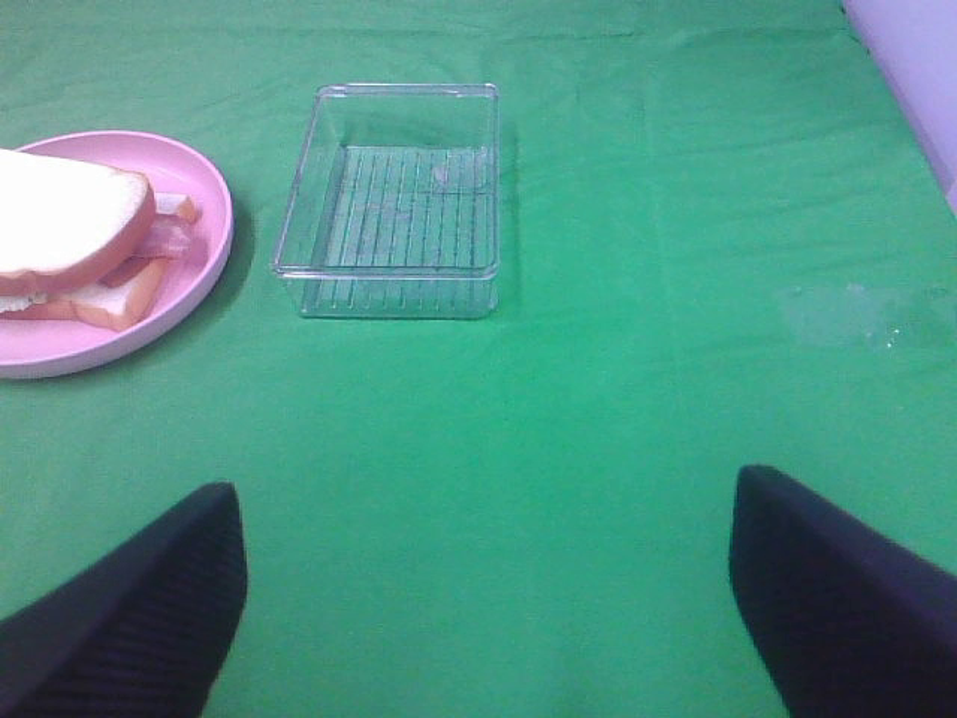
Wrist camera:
Q: How far forward must the end effector still travel before its fingertips come level with the plate near (48, 347) in millimeters?
A: approx. 315mm
Q: Give the straight-line distance between the sandwich near (91, 240) and the tool tip. Give it in millimeters.
A: approx. 393mm
Q: Looking at the image, is the plate near (48, 347) situated on the gripper's left or right?
A: left
